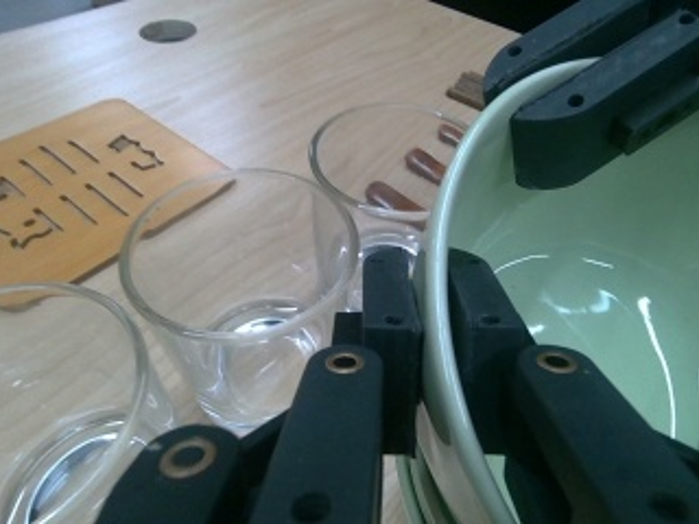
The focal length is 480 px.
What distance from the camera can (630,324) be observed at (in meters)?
0.15

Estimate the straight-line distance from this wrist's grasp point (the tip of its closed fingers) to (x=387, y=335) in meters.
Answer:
0.04

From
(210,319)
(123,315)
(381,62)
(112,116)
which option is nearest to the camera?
(123,315)

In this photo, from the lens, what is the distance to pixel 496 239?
13.2cm

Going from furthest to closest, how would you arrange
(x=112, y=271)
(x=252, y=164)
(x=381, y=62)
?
(x=381, y=62) → (x=252, y=164) → (x=112, y=271)

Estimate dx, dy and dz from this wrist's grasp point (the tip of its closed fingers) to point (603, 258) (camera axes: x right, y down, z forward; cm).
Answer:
(6.8, -0.8, 3.8)

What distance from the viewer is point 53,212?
273 mm

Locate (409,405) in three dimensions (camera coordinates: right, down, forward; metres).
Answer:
(0.010, 0.024, 0.077)

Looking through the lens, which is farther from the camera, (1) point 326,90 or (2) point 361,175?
(1) point 326,90

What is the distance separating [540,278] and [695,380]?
58 mm

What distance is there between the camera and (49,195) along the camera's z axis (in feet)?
0.93

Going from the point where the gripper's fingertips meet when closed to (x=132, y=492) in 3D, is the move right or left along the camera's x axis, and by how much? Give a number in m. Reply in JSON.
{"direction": "left", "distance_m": 0.039}

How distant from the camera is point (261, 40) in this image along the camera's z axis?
1.421ft

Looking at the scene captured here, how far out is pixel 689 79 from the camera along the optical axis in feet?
0.26

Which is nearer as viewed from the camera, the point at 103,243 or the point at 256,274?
the point at 256,274

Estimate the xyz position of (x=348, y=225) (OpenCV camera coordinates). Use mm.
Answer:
(0, -12, 157)

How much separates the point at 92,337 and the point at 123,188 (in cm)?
16.4

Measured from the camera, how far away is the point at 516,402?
0.07 m

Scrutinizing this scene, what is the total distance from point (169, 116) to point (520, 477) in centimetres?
34.6

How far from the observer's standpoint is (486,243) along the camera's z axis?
0.428 ft

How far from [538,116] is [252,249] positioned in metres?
0.14

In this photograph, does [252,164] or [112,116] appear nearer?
[252,164]

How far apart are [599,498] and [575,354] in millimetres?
27

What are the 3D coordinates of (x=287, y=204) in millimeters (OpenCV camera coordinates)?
(-23, -22, 183)

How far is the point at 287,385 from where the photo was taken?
16.5 cm

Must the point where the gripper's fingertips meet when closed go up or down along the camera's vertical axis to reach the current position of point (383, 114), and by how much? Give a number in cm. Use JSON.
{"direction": "up", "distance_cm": 7.3}

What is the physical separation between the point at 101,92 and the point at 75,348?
0.28m
